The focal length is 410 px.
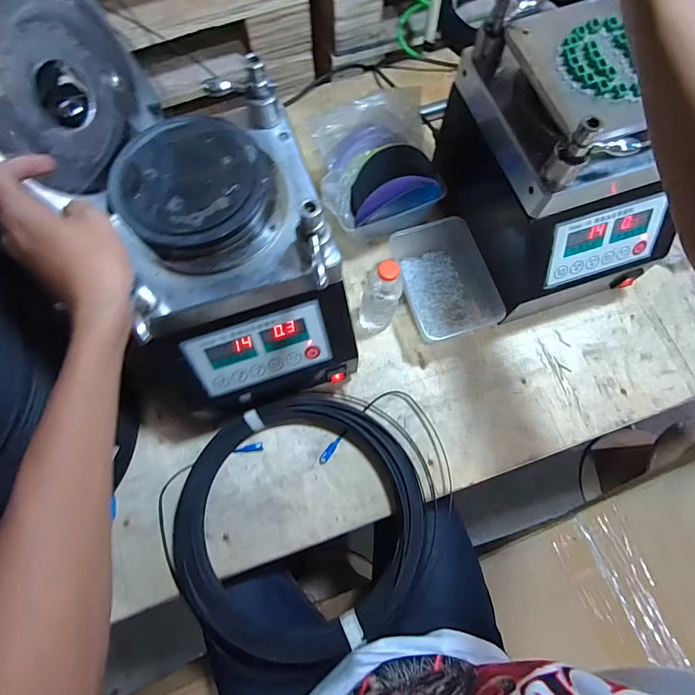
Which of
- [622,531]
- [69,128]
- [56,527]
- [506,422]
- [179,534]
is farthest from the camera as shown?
[622,531]

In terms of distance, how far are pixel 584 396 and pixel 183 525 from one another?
1.935ft

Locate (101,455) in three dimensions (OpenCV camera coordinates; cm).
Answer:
(-16.9, 7.4, 27.4)

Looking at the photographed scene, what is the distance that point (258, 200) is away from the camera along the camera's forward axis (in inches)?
15.40

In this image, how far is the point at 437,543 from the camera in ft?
1.782

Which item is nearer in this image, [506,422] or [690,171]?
[690,171]

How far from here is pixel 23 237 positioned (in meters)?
0.290

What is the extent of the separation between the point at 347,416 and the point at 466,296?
0.270m

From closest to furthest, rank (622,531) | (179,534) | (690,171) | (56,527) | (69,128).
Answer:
(56,527) < (690,171) < (69,128) < (179,534) < (622,531)

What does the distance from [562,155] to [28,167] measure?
0.469 m

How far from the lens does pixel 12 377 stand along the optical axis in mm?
365

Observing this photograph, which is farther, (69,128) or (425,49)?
(425,49)

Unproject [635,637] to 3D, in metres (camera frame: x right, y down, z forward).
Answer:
(0.449, 0.454, 0.632)

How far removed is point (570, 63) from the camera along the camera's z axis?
0.425m

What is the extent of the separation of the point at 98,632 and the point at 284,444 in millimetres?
338

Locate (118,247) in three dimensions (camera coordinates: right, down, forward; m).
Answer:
(-0.175, -0.076, 0.308)

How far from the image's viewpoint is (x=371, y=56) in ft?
2.929

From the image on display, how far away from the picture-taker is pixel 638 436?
4.378 ft

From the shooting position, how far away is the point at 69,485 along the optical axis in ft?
0.818

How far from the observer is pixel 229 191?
389mm

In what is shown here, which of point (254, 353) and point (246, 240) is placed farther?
point (254, 353)

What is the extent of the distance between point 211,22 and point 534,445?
0.905 m

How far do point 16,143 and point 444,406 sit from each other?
545 millimetres
